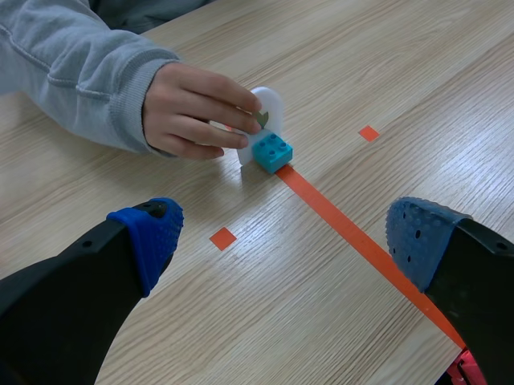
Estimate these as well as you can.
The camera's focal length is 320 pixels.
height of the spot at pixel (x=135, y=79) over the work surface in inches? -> 4.4
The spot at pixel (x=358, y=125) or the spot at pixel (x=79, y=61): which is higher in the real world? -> spot at pixel (x=79, y=61)
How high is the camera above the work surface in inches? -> 11.5
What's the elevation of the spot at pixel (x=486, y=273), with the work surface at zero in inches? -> 8.3
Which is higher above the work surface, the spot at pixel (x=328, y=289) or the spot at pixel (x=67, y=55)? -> spot at pixel (x=67, y=55)
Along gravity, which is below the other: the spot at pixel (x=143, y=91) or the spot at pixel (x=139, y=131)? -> spot at pixel (x=139, y=131)
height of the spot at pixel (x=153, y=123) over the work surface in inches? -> 3.6
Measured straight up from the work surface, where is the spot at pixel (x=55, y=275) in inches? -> 9.0
